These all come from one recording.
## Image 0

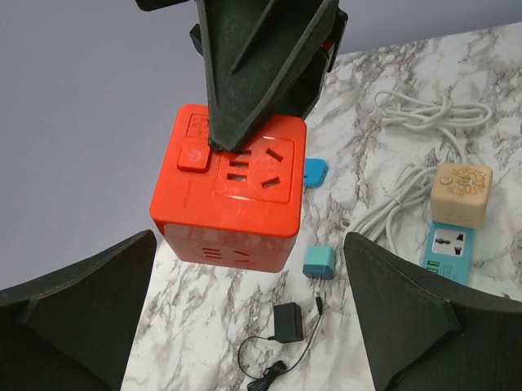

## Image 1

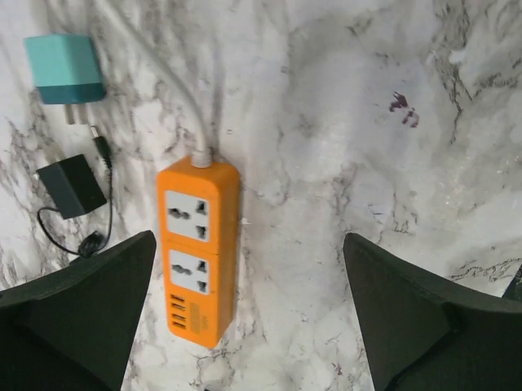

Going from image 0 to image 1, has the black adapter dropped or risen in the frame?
risen

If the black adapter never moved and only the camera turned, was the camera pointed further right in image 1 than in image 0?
yes

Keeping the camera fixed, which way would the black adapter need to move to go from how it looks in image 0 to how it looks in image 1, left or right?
left

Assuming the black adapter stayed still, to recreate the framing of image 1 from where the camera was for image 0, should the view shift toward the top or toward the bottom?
toward the bottom

